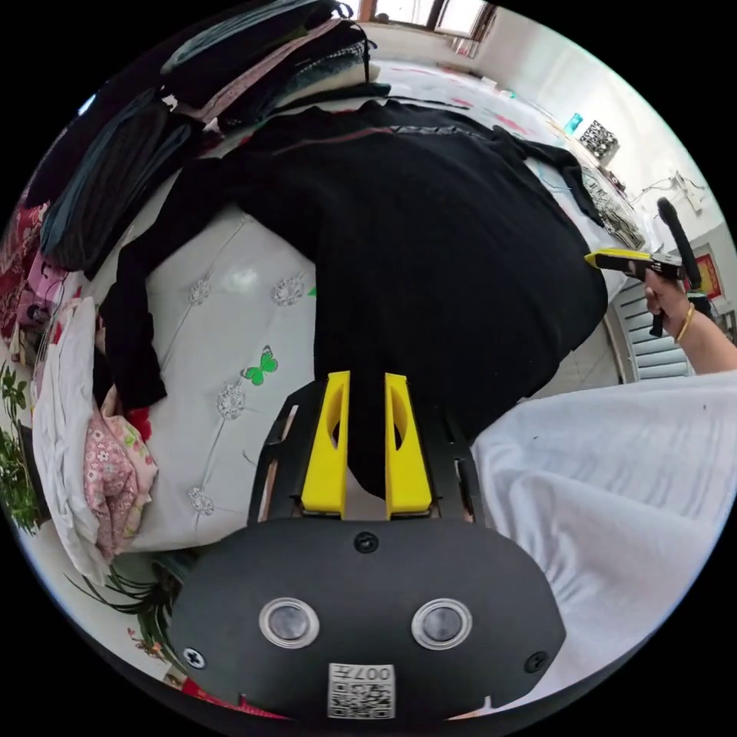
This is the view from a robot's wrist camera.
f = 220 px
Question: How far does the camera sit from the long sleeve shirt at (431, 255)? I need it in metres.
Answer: Approx. 0.19 metres

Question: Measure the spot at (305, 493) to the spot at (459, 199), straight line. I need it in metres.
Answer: Approx. 0.31 metres

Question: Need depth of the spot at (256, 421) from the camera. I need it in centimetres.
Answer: Approx. 18 centimetres

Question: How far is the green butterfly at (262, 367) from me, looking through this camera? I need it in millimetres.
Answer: Approx. 186 millimetres

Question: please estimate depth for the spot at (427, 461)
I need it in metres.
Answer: Approx. 0.07 metres

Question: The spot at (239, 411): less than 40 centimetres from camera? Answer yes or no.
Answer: Yes

